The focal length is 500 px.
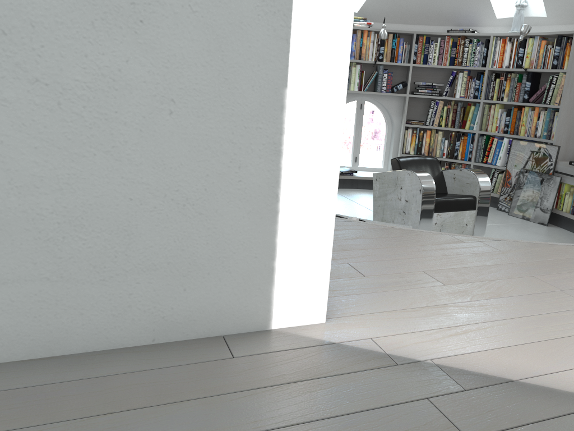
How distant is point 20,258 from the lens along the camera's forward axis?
41.9 inches

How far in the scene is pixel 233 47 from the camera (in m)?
1.12

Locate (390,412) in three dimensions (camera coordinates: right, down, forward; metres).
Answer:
(0.21, 0.44, 1.02)

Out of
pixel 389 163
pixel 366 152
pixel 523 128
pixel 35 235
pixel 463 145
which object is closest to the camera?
pixel 35 235

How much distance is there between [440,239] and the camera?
224 cm

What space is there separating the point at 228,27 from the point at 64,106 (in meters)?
0.39

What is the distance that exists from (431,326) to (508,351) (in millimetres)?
204

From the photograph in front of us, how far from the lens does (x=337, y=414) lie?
3.31 ft

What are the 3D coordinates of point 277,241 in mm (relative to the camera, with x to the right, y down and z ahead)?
(-24, 104, 1276)

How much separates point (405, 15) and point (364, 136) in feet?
90.0

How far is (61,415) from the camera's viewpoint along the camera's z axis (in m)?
0.95

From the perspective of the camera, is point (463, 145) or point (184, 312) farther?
point (463, 145)

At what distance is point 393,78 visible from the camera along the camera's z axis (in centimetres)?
666

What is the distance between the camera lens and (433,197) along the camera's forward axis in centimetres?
426

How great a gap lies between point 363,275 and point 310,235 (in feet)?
1.72

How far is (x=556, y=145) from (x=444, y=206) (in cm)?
202

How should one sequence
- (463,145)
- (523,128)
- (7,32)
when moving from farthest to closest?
1. (463,145)
2. (523,128)
3. (7,32)

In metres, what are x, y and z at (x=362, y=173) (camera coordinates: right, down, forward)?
(1.06, -0.38, 6.91)

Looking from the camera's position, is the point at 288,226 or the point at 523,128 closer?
the point at 288,226

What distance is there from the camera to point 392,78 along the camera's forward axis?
6378 millimetres

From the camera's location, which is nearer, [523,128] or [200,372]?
[200,372]

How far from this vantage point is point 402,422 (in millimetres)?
996

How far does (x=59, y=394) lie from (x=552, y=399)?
1.06 metres
